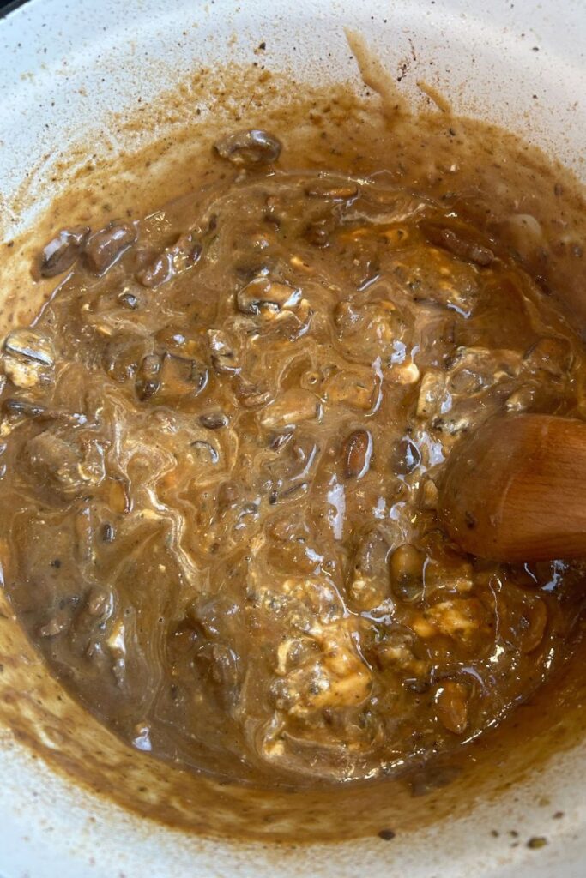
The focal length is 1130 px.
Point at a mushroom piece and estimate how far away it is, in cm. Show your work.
Pixel: (249, 147)
Edge pixels: (214, 147), (280, 148)
Size in pixels = √((280 − 214)² + (148 − 147)²) = 66 px
Physical size ≈ 2.4 cm
Distance from the camera = focal length × physical size / size in pixels = 1130 × 2.4 / 66 = 41.1 cm
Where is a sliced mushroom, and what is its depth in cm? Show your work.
Pixel: (370, 572)
Edge pixels: (364, 610), (376, 527)
Size in pixels = √((376 − 364)² + (610 − 527)²) = 84 px
Physical size ≈ 2.7 cm
Distance from the camera = focal length × physical size / size in pixels = 1130 × 2.7 / 84 = 36.3 cm
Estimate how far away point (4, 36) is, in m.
0.343
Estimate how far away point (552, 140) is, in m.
0.377
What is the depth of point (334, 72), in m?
0.386
